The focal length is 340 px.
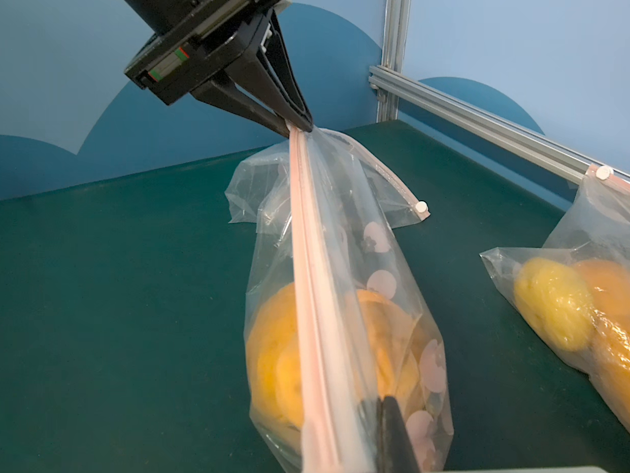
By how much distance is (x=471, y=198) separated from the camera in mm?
498

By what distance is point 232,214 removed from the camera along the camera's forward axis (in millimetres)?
463

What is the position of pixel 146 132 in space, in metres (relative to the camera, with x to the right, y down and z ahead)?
(-0.250, -0.148, 0.568)

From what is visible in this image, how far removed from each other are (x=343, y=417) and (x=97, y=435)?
0.841ft

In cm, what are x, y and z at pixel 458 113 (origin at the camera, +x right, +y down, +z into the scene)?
(24.7, -19.7, 54.7)

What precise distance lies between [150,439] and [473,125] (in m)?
0.552

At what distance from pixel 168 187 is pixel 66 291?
194 millimetres

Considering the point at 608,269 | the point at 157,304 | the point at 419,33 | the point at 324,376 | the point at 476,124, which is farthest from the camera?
the point at 419,33

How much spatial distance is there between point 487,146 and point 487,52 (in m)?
0.141

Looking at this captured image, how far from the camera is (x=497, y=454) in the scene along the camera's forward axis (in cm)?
23.0

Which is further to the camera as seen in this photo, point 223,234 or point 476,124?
point 476,124

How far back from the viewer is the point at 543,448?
23.0 cm

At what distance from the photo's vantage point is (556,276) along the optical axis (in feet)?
0.900

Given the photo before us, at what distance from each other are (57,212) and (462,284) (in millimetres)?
496

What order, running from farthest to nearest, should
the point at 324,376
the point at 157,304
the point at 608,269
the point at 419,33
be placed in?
the point at 419,33, the point at 157,304, the point at 608,269, the point at 324,376

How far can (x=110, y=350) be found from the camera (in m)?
0.318

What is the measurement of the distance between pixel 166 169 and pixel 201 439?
0.414 metres

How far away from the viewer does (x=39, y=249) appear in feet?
1.387

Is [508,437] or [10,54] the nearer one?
[508,437]

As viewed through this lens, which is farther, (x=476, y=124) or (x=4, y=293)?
(x=476, y=124)

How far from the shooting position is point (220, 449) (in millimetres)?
252

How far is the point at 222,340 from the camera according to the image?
1.052 feet

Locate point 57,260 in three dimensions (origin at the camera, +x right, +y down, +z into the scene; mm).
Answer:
(-264, 23, 408)
